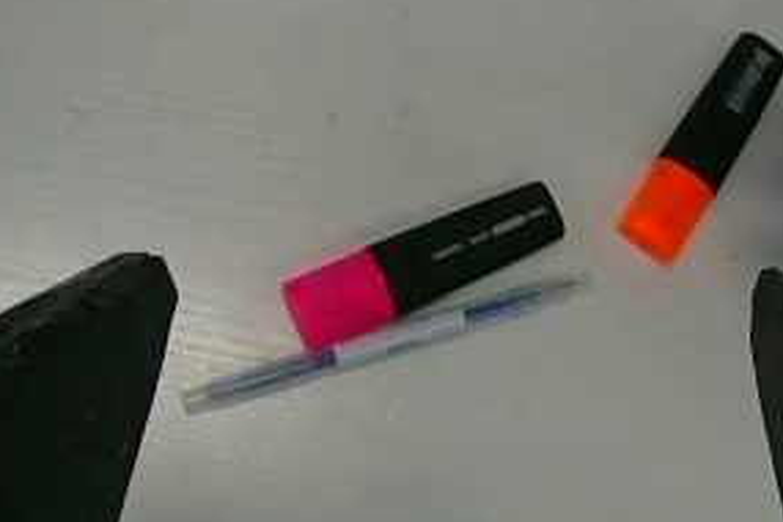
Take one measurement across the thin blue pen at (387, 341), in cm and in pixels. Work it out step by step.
True size ≈ 15.2 cm
Opposite edges: (186, 403), (590, 279)
Apparent size = √((590 - 186)² + (403 - 279)²) = 423 px
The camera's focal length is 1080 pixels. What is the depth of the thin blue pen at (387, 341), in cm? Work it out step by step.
Distance from the camera = focal length × true size / apparent size = 1080 × 15.2 / 423 = 38.8 cm
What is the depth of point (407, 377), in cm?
38.4
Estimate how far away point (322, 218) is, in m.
0.391
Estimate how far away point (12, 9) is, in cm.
38.2
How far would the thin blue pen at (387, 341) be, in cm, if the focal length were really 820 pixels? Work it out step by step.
Distance from the camera = focal length × true size / apparent size = 820 × 15.2 / 423 = 29.5 cm
